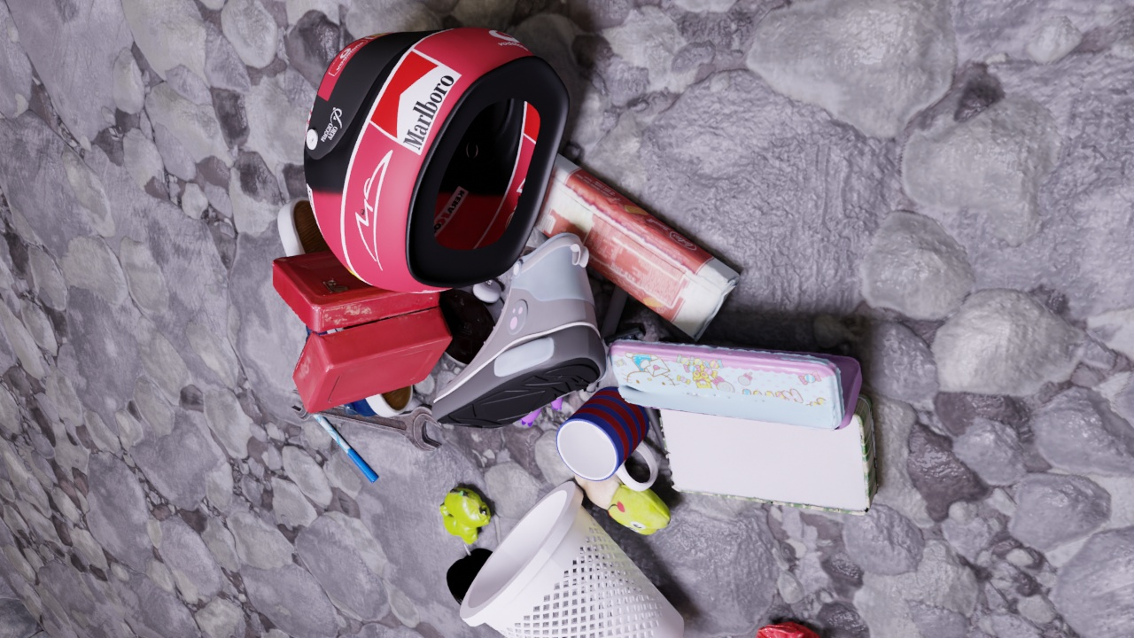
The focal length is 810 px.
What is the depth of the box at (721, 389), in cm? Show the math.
Edge pixels: (612, 367), (860, 396)
Physical span ~ 22.7 cm
Span in the image = sqrt((860 - 612)**2 + (396 - 367)**2) = 250 px
Depth = focal length * physical span / span in the image = 810 * 22.7 / 250 = 73.5 cm
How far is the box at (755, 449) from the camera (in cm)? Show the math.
Edge pixels: (669, 468), (876, 455)
Physical span ~ 20.4 cm
Span in the image = sqrt((876 - 669)**2 + (468 - 455)**2) = 207 px
Depth = focal length * physical span / span in the image = 810 * 20.4 / 207 = 79.8 cm
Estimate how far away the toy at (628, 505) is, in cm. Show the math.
Edge pixels: (576, 477), (668, 525)
Physical span ~ 11.5 cm
Span in the image = sqrt((668 - 576)**2 + (525 - 477)**2) = 104 px
Depth = focal length * physical span / span in the image = 810 * 11.5 / 104 = 89.6 cm
